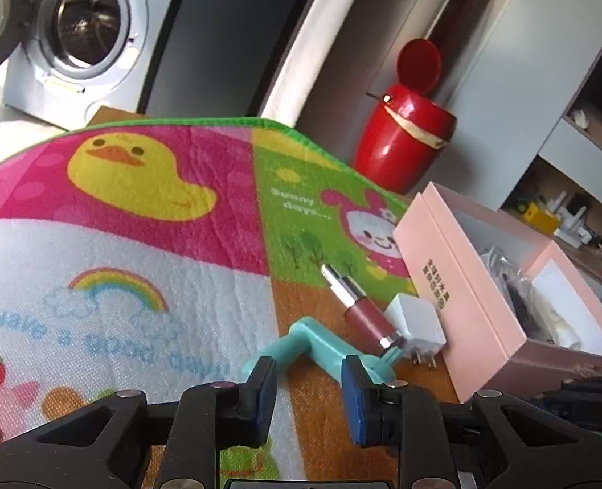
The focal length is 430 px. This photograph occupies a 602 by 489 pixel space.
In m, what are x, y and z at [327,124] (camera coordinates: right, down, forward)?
(0.092, -0.415, 1.438)

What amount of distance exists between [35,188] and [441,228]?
31.4 cm

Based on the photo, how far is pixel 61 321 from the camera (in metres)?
0.183

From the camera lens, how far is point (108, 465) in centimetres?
6.1

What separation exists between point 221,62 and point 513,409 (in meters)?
1.234

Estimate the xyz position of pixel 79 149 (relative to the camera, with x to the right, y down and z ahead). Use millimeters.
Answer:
(-179, -78, 306)

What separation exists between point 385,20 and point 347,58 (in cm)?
18.4

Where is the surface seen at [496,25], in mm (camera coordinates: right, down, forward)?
(737, -840, 1346)

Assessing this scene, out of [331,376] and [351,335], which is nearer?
[331,376]

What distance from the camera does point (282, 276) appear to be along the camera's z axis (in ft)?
0.961

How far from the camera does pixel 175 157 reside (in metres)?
0.357

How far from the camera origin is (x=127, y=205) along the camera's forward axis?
10.90 inches

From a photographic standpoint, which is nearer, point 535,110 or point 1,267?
point 1,267

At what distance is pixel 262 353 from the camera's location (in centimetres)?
22.0

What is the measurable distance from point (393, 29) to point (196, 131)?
3.603 feet

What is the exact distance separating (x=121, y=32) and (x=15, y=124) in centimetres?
52.1

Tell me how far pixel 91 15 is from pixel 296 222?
1.297m

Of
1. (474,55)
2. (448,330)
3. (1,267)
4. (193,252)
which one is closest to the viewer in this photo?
(1,267)

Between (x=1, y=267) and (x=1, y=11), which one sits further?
(x=1, y=11)

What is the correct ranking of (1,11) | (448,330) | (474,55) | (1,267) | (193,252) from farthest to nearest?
(474,55) > (1,11) > (448,330) > (193,252) > (1,267)

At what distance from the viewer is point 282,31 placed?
42.39 inches

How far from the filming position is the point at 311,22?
1.053 m

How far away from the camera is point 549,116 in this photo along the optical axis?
1469 millimetres
